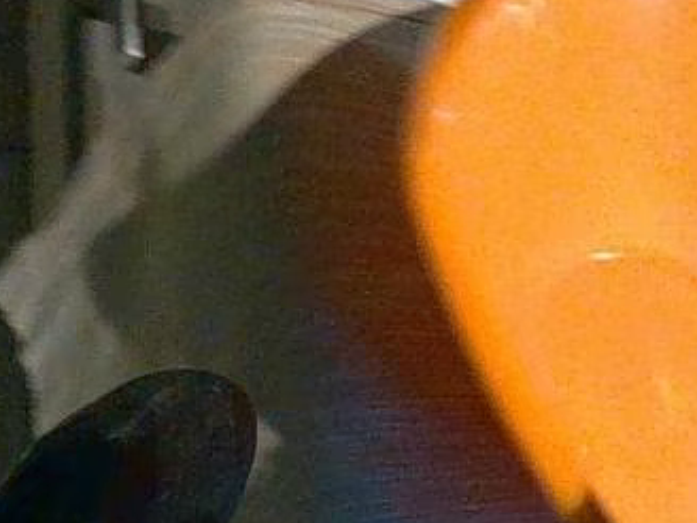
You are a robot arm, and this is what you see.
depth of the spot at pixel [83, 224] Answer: 26.0 cm.
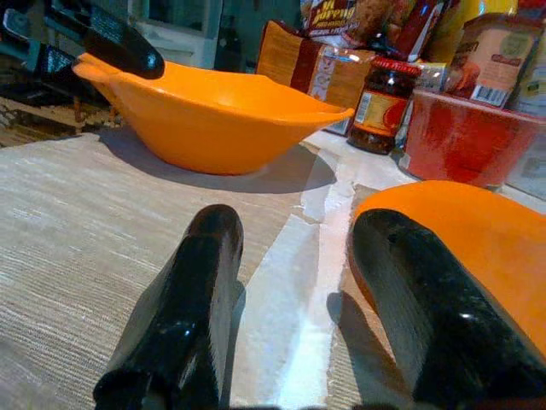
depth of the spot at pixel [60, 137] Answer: 23.7 cm.
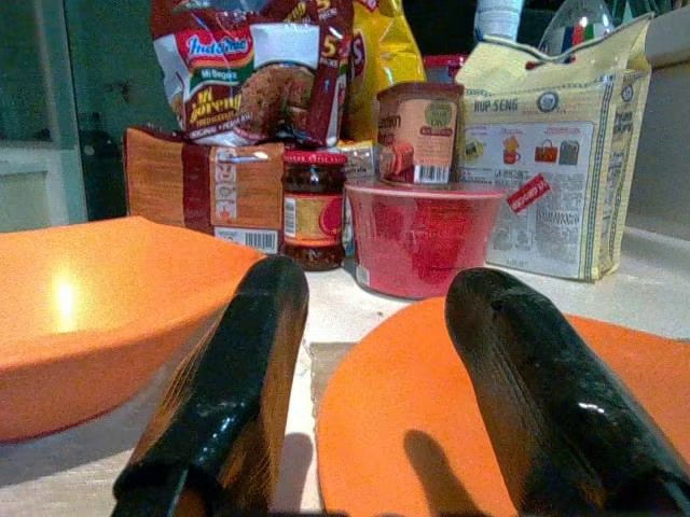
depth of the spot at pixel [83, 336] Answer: 12.3 cm.
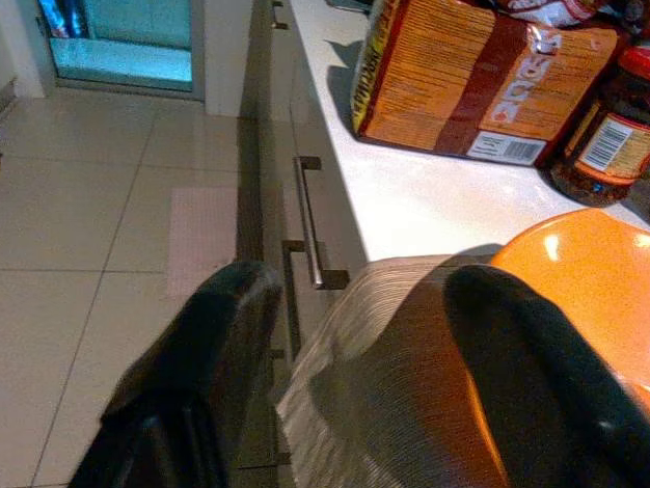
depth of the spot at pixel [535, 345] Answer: 6.8 cm.
